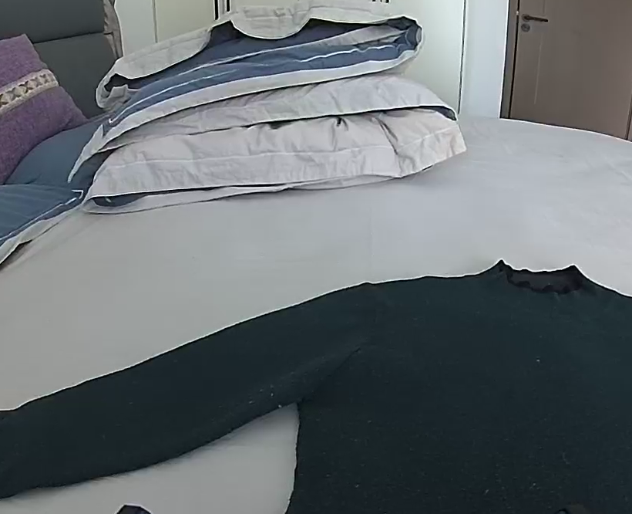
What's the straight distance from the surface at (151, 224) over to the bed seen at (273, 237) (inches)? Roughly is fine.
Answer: About 9 in apart.
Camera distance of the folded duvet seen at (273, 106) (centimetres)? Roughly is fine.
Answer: The folded duvet seen at (273, 106) sits about 83 cm away.
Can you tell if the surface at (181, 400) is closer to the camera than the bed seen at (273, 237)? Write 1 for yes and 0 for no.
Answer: 1
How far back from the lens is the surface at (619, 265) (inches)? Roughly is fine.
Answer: Its depth is about 22 in.
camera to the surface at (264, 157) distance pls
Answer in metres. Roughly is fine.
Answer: The surface at (264, 157) sits about 0.81 m away.
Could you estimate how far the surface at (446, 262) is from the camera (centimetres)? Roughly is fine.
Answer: I'd say 56 cm.
